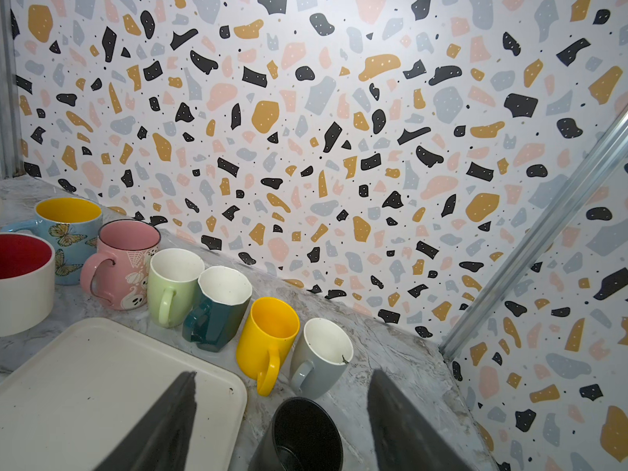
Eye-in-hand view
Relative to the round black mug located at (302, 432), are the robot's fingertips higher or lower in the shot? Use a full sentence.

In the shot, the robot's fingertips appear higher than the round black mug located at (302, 432).

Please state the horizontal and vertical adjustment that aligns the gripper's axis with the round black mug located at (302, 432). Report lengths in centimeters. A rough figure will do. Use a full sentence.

In the gripper's own frame, pointing the fingers straight at the round black mug located at (302, 432) calls for a shift of 3 cm to the right and 26 cm down.

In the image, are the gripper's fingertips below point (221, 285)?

Yes.

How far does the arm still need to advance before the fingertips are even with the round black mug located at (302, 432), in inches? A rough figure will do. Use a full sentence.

Along where the gripper points, the separation between its tips and the round black mug located at (302, 432) is 5 in.

